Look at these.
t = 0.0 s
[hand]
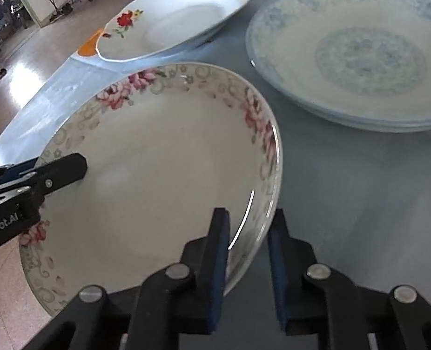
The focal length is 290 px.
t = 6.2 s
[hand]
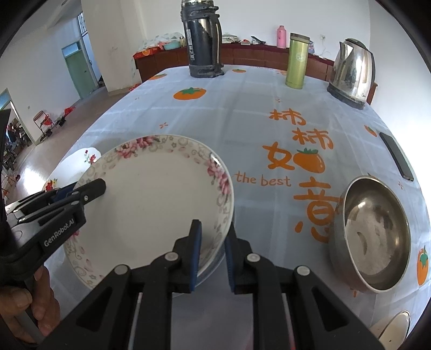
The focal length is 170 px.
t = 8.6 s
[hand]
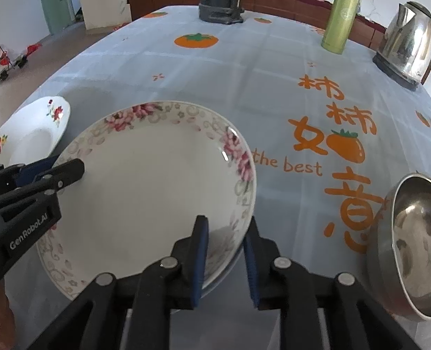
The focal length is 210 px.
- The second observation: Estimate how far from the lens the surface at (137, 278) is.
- 64 millimetres
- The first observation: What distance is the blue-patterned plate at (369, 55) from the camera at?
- 168 millimetres
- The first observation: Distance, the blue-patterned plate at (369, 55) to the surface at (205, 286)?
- 185 millimetres
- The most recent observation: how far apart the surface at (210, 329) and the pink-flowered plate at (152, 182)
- 122 millimetres
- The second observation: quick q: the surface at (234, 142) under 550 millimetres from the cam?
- yes
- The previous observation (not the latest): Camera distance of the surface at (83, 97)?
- 3737 millimetres
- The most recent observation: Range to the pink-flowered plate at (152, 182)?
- 169 millimetres
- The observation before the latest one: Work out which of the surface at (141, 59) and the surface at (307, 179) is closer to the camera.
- the surface at (307, 179)
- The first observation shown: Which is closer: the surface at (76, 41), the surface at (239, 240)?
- the surface at (239, 240)
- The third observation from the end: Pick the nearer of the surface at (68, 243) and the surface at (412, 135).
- the surface at (412, 135)
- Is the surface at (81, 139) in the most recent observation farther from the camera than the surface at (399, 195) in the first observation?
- yes
